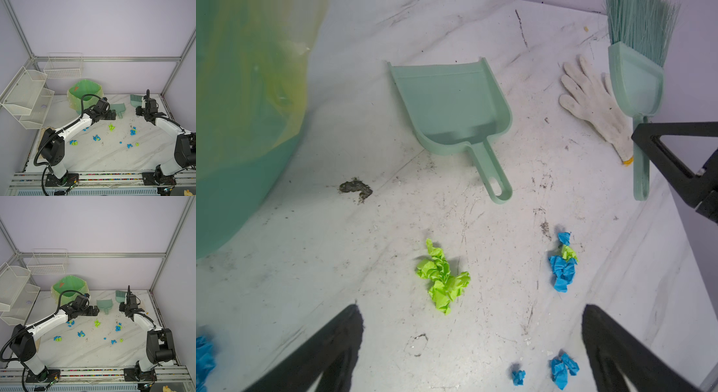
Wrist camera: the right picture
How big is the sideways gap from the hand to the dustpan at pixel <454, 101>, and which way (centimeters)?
left by 2.3 centimeters
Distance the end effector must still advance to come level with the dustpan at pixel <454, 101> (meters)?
0.271 meters
